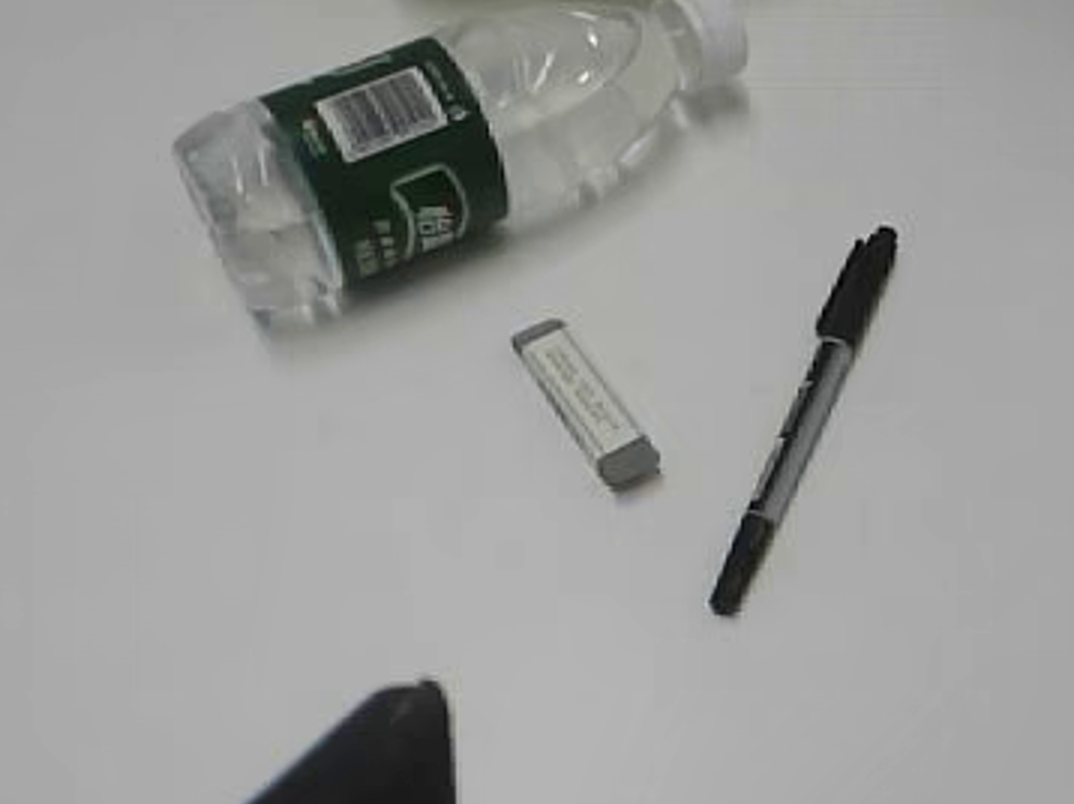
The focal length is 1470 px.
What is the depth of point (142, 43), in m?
0.508
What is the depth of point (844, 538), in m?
0.403
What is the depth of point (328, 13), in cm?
51.9
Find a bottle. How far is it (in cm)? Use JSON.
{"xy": [325, 181], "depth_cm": 40.6}
